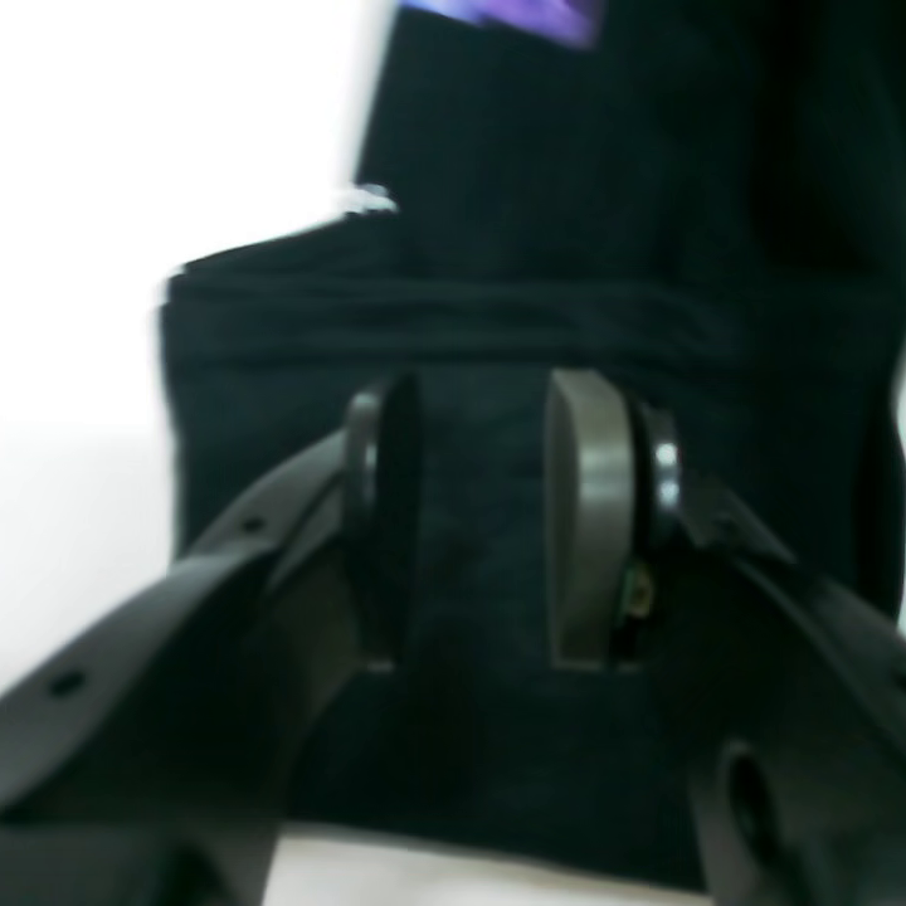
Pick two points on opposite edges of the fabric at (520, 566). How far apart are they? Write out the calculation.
Physical size ≈ 24.3 cm
Endpoints: (496, 850), (566, 48)
Apparent size = √((566 − 496)² + (850 − 48)²) = 805 px
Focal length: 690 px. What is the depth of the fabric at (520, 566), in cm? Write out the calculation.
Depth = focal length × physical size / apparent size = 690 × 24.3 / 805 = 20.8 cm
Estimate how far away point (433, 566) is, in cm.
20.6
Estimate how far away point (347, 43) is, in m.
0.209
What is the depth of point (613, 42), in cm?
20.8
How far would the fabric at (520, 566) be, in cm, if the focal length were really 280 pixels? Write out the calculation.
Depth = focal length × physical size / apparent size = 280 × 24.3 / 805 = 8.5 cm
